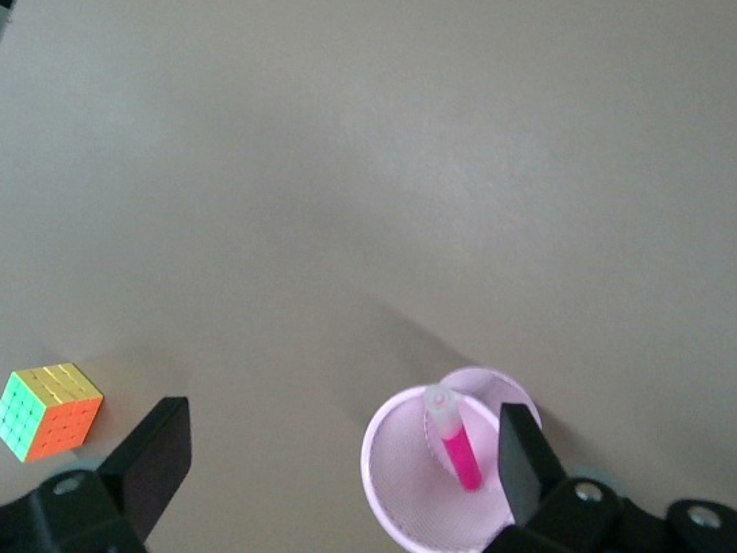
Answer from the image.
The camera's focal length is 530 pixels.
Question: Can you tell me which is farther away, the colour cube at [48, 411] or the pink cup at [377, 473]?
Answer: The colour cube.

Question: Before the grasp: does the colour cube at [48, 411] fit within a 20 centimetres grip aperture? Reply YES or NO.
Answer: YES.

